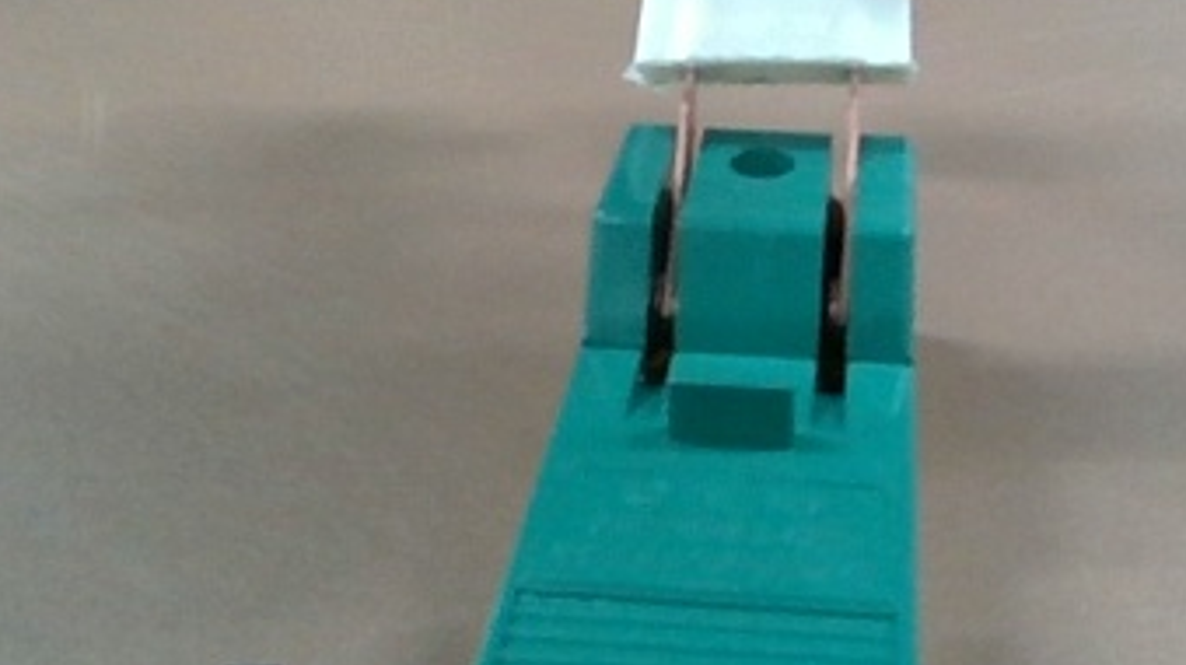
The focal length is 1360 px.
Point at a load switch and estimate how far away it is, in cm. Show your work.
Location: (701, 575)
Endpoints: (509, 566), (914, 590)
Apparent size = sqrt((914 - 509)^2 + (590 - 566)^2) = 406 px
Actual size ≈ 4.2 cm
Distance from the camera = focal length * actual size / apparent size = 1360 * 4.2 / 406 = 14.1 cm
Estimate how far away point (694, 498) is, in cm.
15.0
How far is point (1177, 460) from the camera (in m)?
0.20
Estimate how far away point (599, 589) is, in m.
0.14
